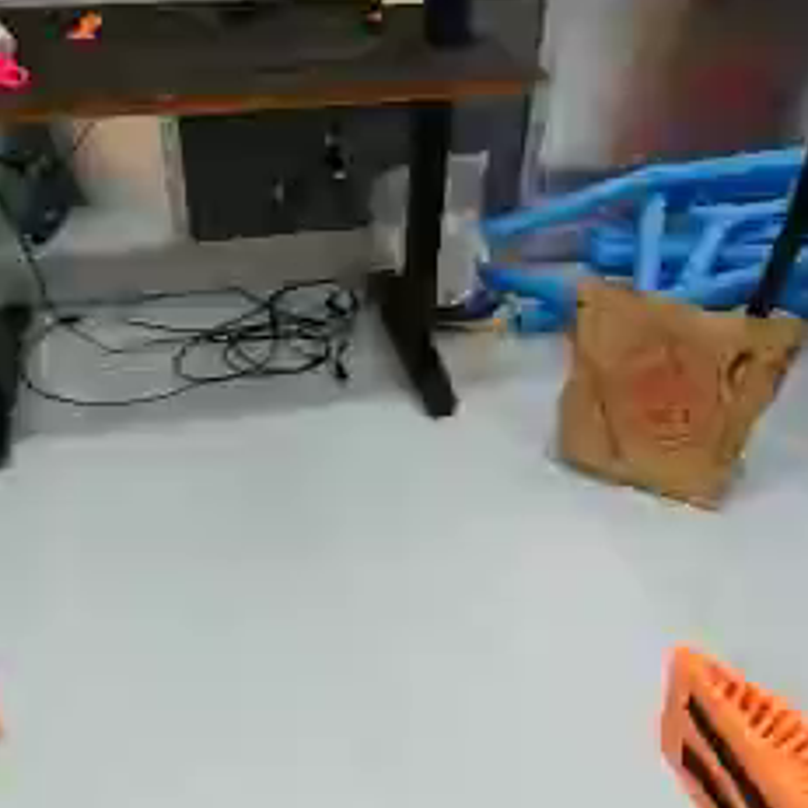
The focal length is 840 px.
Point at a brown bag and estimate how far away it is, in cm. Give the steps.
Location: (673, 393)
Edges: (566, 373), (761, 416)
Size in pixels = √((761 − 566)² + (416 − 373)²) = 200 px
Physical size ≈ 32.2 cm
Depth = focal length × physical size ÷ size in pixels = 840 × 32.2 ÷ 200 = 135.2 cm
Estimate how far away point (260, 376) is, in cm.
177.1
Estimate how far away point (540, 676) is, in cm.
120.2
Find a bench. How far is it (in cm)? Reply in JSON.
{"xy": [194, 71], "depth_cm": 125.9}
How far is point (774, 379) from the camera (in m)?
1.365
